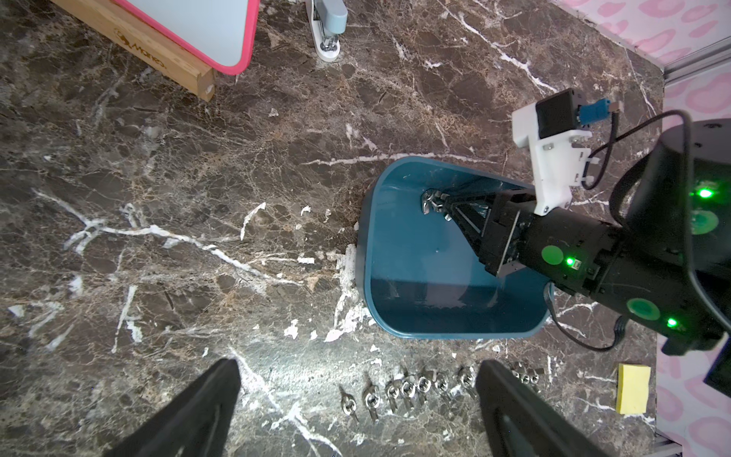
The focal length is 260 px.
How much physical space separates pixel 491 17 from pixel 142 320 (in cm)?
55.4

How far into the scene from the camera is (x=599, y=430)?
418mm

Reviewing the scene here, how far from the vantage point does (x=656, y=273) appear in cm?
16.3

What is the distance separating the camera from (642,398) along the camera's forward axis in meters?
0.451

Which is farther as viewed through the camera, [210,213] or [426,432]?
[426,432]

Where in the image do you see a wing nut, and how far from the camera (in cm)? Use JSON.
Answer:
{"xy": [433, 202], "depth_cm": 32.0}

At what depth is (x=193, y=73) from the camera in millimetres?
192

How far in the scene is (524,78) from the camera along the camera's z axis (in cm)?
39.2

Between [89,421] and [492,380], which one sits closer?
[492,380]

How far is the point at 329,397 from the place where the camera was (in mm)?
278

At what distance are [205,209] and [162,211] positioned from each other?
1.38 inches

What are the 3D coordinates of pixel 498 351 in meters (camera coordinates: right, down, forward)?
(0.197, 0.161, 0.355)

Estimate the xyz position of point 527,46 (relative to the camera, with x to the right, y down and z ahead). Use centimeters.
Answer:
(26.5, -26.5, 39.7)

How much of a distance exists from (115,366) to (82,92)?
0.733 ft

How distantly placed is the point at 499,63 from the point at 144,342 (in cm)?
53.5

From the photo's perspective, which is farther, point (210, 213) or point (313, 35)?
point (313, 35)

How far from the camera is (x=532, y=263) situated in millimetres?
223

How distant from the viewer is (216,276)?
0.813 feet
